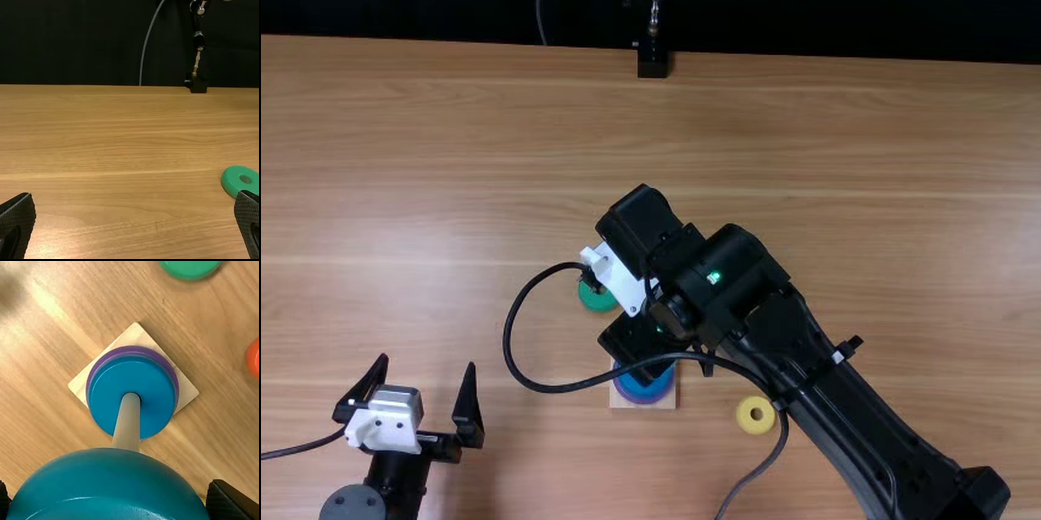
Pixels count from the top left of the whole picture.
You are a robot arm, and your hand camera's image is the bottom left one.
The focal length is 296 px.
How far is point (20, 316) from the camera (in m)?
0.27
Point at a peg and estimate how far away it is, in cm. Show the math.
Position in the image: (128, 423)
Opposite edges: (116, 418), (139, 423)
Size in pixels = √((139 − 116)² + (423 − 418)²) = 24 px
Actual size ≈ 1.4 cm
Distance from the camera = focal length × actual size / size in pixels = 296 × 1.4 / 24 = 17.3 cm
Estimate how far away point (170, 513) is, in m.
0.07
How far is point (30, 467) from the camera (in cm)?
31.0
